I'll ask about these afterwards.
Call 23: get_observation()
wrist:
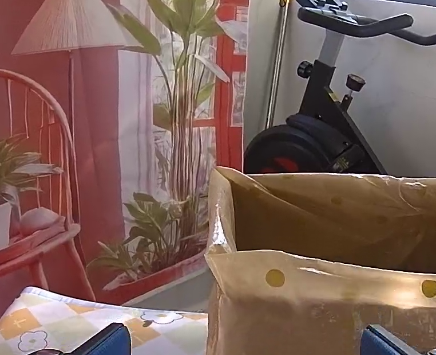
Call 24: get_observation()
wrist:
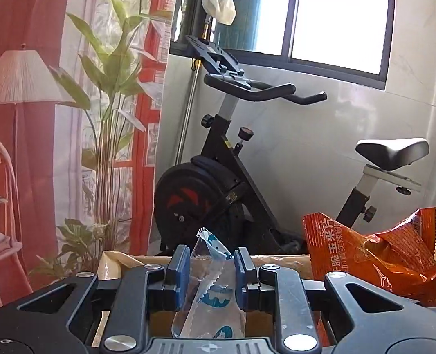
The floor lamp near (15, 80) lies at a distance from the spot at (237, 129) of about 89.6 centimetres.
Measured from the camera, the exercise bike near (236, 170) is 116.7 centimetres away.
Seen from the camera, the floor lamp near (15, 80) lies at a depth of 54.1 centimetres.
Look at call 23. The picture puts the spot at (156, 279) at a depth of 107.3 centimetres.
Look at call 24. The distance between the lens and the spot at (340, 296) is 7.9 centimetres.
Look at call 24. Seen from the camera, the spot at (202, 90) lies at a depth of 152.8 centimetres.
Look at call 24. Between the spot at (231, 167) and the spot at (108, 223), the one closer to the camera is the spot at (108, 223).
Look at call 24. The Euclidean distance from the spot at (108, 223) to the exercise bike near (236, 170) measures 51.2 centimetres.
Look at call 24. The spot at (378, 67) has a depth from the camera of 115.2 centimetres.
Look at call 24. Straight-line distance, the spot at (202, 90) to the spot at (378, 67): 87.2 centimetres.
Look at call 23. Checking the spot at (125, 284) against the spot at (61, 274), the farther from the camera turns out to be the spot at (125, 284).
